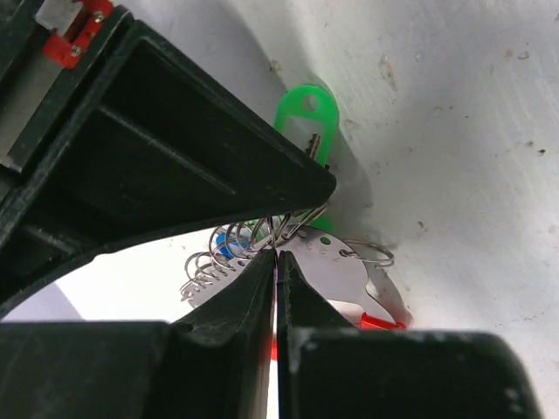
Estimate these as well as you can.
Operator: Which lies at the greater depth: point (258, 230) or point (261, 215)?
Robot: Point (258, 230) is further away.
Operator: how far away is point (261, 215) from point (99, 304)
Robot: Just about 40 cm.
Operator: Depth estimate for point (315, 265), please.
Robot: Roughly 17 cm.
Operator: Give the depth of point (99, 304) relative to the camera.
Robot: Approximately 45 cm.
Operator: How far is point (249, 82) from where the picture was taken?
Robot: Approximately 15 cm.
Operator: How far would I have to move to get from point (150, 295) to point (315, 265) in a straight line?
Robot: Close to 22 cm.
